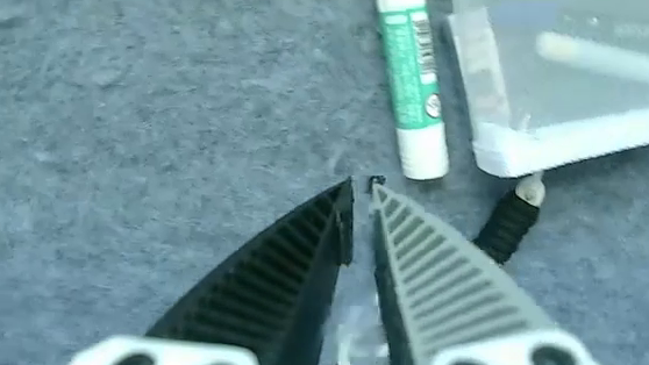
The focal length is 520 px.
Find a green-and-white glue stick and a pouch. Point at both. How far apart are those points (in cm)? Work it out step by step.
Green-and-white glue stick: pixel (412, 79), depth: about 20.9 cm
Pouch: pixel (601, 15), depth: about 22.4 cm
Gap across the image: about 8.6 cm
Depth gap = 22.4 - 20.9 = 1.5 cm
Distance = sqrt(gap across the image^2 + depth gap^2) = sqrt(8.6^2 + 1.5^2) = 8.7 cm
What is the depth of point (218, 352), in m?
0.075
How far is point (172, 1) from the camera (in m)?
0.219
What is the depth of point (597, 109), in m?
0.232
